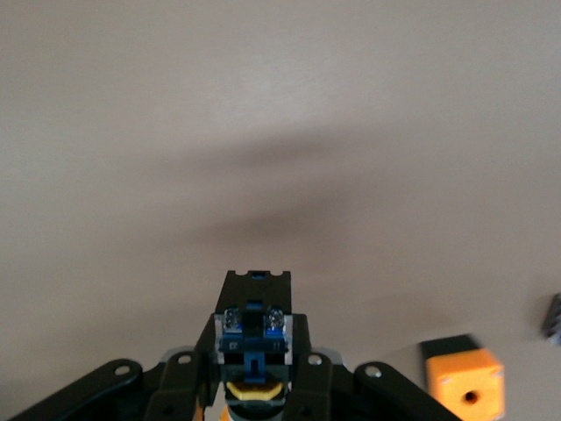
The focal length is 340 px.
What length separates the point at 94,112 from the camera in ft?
1.21

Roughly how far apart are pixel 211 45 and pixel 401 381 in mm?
355

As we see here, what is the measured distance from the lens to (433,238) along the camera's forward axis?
1.355 ft

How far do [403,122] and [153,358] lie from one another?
43.4cm

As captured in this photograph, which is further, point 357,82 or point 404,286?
point 404,286

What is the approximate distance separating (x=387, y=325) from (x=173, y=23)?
0.44 m

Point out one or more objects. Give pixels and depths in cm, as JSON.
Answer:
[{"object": "orange cube", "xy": [464, 379], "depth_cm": 39.7}]

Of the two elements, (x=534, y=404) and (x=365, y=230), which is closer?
(x=365, y=230)

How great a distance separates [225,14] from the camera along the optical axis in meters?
0.34

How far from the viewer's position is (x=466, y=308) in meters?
0.44

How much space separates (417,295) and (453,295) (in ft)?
0.15

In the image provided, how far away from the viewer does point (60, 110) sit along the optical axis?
368 millimetres

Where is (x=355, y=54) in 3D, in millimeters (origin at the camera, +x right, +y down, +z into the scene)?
(77, -166, 357)

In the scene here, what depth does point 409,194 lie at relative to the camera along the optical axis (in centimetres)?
39.8

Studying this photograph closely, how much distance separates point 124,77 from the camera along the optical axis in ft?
1.18

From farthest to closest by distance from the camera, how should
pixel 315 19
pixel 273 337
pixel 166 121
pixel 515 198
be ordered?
pixel 515 198
pixel 166 121
pixel 315 19
pixel 273 337

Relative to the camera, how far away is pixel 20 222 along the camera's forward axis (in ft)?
1.31

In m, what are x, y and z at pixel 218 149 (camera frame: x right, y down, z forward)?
(-0.072, -0.070, 0.381)
